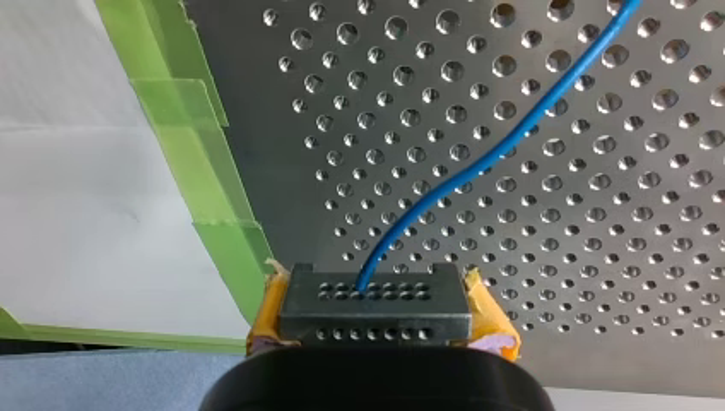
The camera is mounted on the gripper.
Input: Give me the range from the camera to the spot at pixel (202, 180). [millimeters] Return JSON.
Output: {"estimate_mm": 284}
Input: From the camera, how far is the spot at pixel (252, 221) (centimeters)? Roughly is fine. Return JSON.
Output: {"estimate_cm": 30}
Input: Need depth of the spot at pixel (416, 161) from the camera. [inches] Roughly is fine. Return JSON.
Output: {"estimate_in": 10}
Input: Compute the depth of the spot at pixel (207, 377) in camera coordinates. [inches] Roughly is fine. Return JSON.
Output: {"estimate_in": 18}
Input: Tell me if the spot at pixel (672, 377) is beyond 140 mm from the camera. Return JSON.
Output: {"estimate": true}
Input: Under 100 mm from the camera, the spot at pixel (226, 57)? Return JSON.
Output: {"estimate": false}
